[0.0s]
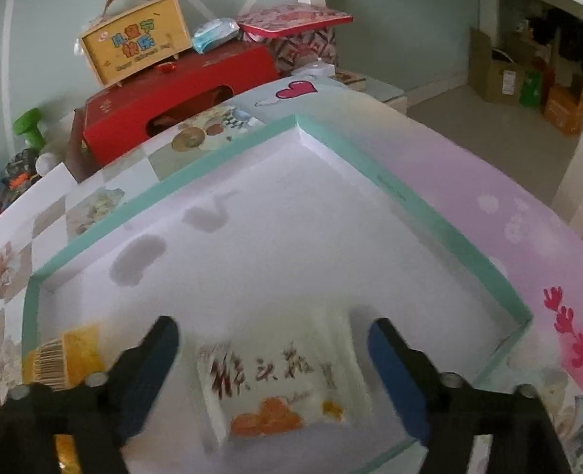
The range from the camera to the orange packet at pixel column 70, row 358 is 12.7 cm.
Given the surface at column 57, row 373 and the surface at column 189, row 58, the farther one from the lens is the surface at column 189, row 58.
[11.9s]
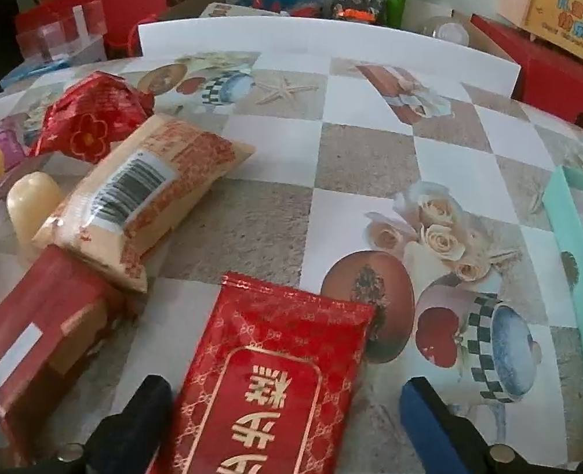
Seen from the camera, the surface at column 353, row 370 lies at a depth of 10.4 cm.
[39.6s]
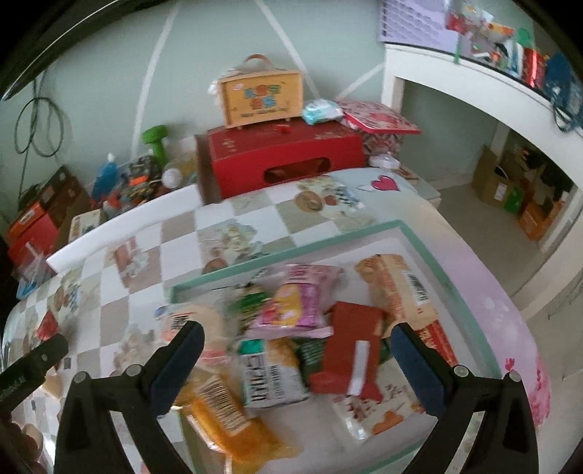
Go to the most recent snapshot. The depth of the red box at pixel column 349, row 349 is 15.1 cm.
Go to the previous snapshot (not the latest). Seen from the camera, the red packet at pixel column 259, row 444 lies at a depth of 8.7 cm.
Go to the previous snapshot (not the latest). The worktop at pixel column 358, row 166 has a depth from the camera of 19.7 cm.
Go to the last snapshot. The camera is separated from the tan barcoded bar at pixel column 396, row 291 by 18.1 cm.
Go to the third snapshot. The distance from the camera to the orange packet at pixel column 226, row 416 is 12.9 cm.
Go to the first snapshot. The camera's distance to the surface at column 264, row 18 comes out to 45.5 cm.
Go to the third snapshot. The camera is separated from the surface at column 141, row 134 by 43.7 cm.
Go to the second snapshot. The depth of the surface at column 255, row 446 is 8.6 cm.
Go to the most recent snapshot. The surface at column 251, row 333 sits 17.4 cm from the camera.
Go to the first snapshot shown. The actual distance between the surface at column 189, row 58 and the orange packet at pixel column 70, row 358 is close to 51.4 cm.
